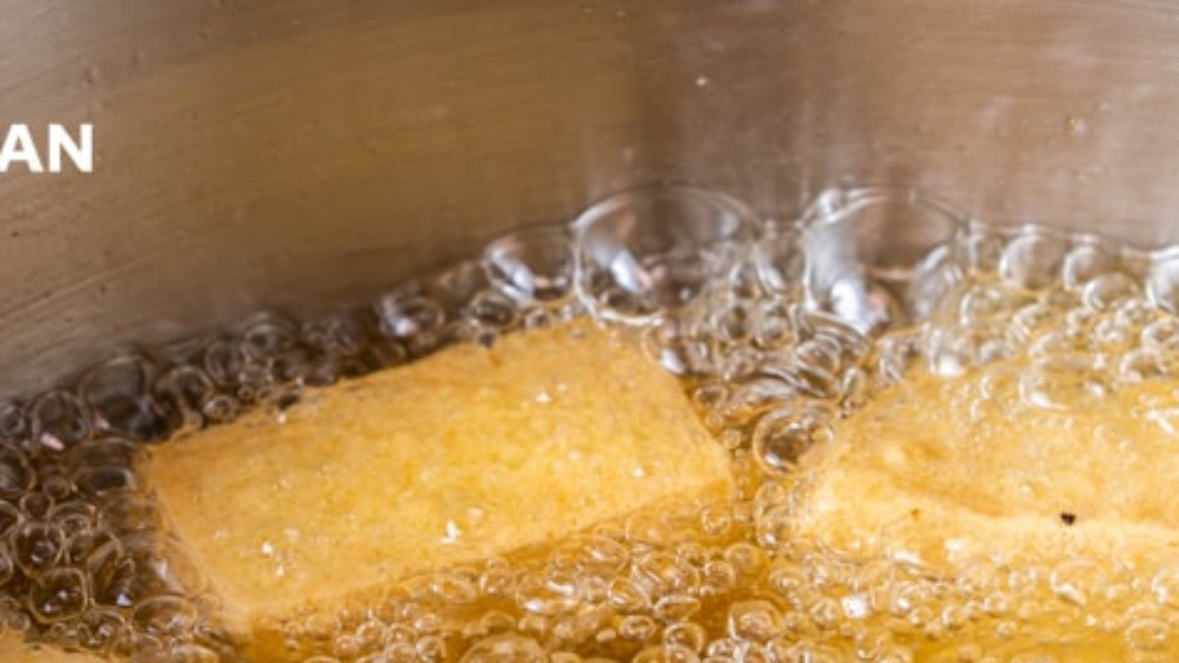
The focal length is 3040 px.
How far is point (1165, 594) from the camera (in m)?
0.307
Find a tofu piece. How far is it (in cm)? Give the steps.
Position in the image: (432, 472)
Edge pixels: (173, 527), (691, 407)
Apparent size = sqrt((691 - 173)^2 + (527 - 407)^2) = 532 px
True size: about 5.5 cm
Depth = focal length * true size / apparent size = 3040 * 5.5 / 532 = 31.4 cm
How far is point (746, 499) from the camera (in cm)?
32.0
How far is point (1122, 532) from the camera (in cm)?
30.7
